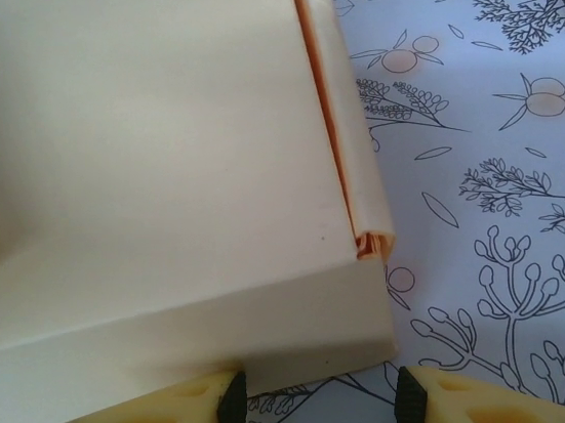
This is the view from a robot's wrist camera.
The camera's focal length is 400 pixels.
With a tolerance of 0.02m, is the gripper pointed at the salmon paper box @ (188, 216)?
no
